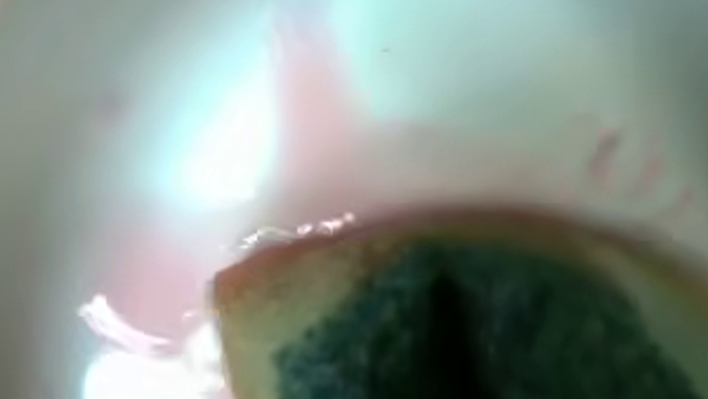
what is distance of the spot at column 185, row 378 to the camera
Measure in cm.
Around 8.6 cm
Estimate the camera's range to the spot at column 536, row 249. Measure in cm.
Around 7.5 cm
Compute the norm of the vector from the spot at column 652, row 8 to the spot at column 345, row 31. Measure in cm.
Around 2.8 cm
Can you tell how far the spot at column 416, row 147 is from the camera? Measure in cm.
Around 7.5 cm
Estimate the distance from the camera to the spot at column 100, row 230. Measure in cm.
Around 8.2 cm
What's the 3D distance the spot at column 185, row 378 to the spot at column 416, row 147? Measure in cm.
Around 3.6 cm
